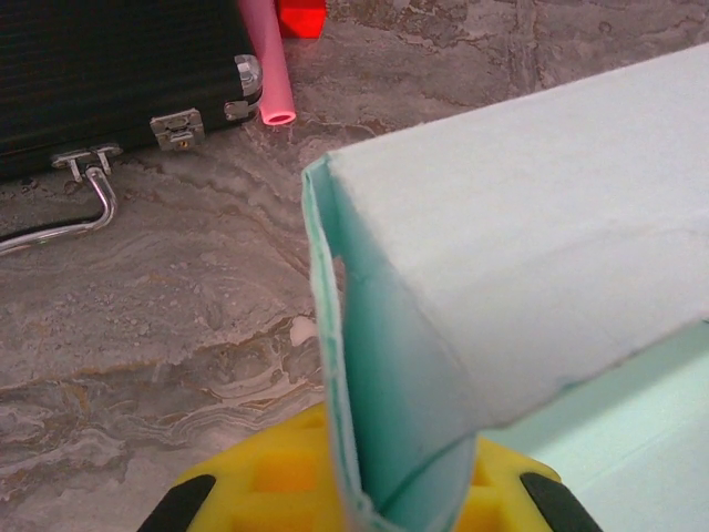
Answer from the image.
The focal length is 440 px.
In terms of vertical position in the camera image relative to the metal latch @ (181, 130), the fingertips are further down.
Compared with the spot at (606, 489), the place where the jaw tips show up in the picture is higher.
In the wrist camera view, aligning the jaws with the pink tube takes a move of 2.7 inches left and 3.8 inches up.
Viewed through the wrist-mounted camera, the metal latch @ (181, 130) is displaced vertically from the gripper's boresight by 1.4 inches up.
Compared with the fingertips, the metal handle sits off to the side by 7.4 inches left.
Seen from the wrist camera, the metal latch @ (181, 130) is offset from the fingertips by 4.1 inches left.
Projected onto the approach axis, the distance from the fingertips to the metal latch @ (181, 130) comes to 7.2 inches.
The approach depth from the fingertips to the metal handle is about 6.0 inches.
